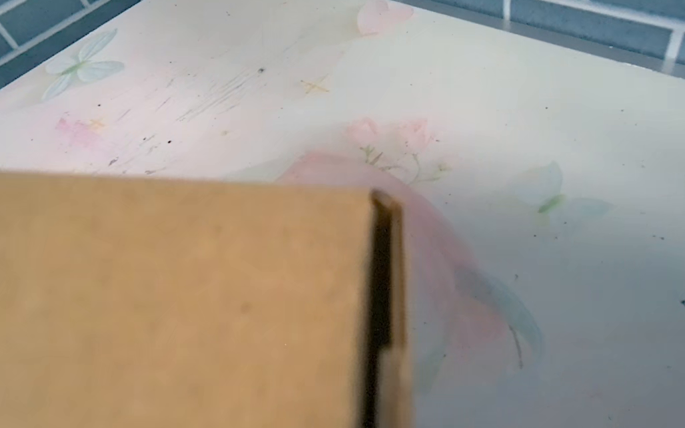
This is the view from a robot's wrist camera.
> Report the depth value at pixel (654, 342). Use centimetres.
approx. 18.1 cm
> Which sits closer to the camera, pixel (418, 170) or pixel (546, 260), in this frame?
pixel (546, 260)
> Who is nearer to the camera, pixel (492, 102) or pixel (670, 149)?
pixel (670, 149)
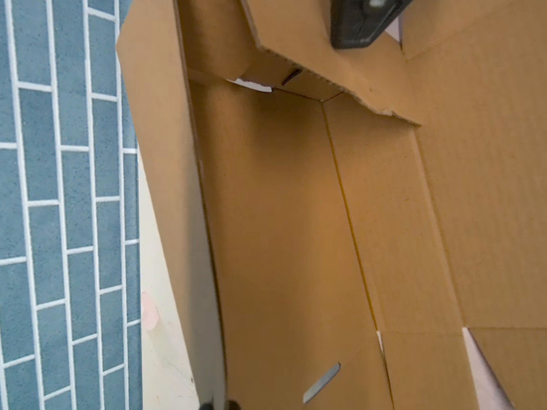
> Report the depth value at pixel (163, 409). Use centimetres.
approx. 42.6 cm
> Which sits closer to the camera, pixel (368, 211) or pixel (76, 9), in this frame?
pixel (368, 211)
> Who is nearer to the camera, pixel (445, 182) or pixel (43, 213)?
pixel (445, 182)
